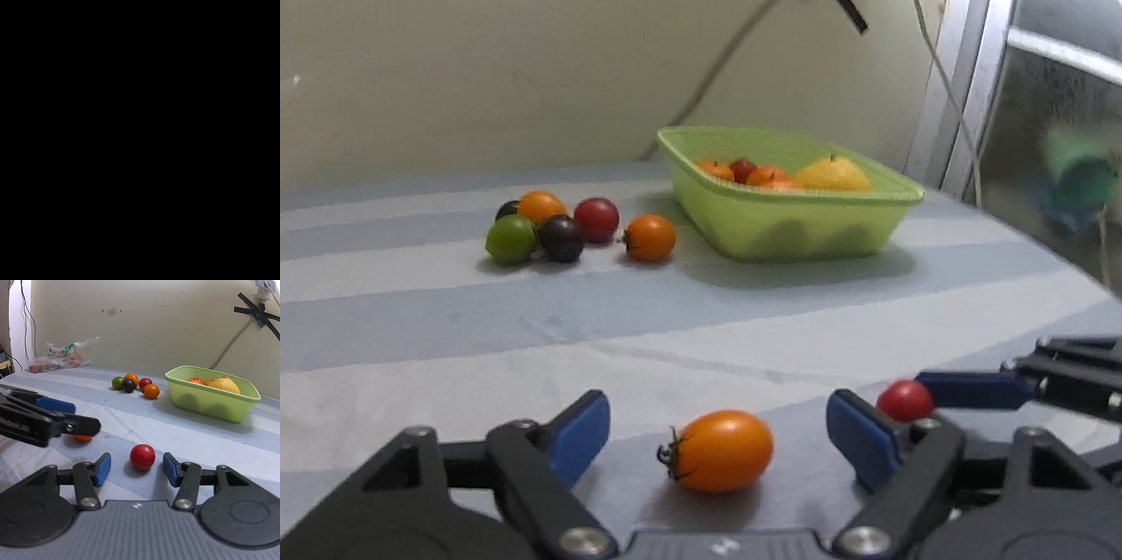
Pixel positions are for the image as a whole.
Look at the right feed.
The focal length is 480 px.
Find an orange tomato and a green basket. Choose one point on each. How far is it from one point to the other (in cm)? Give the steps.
Orange tomato: at (721, 450), depth ≈ 14.6 cm
Green basket: at (790, 227), depth ≈ 29.3 cm
Offset across the image ≈ 9.9 cm
Depth offset = 29.3 − 14.6 = 14.7 cm
Total distance = √(offset across the image² + depth offset²) = √(9.9² + 14.7²) = 17.7 cm
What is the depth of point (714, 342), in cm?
23.1
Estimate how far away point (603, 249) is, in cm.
29.6
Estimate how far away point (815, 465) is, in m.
0.174
